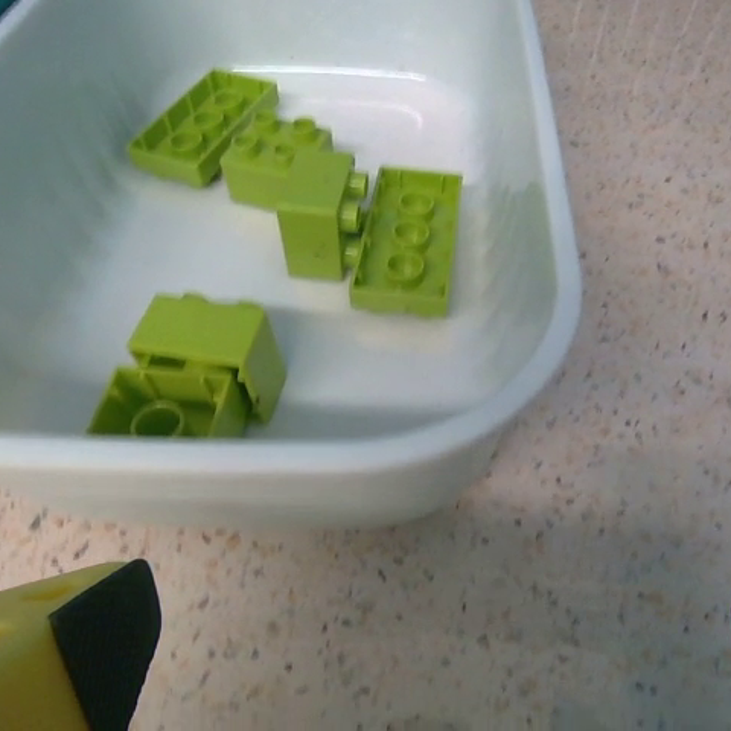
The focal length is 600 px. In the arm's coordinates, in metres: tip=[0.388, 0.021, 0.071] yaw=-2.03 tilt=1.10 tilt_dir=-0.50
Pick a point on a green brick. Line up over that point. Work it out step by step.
Green brick: at (181, 148)
Going straight down, the gripper lands at: (429, 667)
Gap right in the picture ~ -0.094 m
Gap up in the picture ~ 0.173 m
Picture right, in the arm's axes = (cos(yaw), sin(yaw)) = (cos(-2.03), sin(-2.03)) = (-0.443, -0.896)
Picture up, in the arm's axes = (-sin(yaw), cos(yaw)) = (0.896, -0.443)
Move = gap right * picture right + gap up * picture up = -0.094 * (-0.443, -0.896) + 0.173 * (0.896, -0.443) = (0.197, 0.008) m
Goal = tip + move = (0.388, 0.021) + (0.197, 0.008) = (0.585, 0.029) m
Length of the move = sqrt(0.197**2 + 0.008**2) = 0.197 m
Lined up before moving (within 0.02 m)? 0.197 >= 0.02, so no
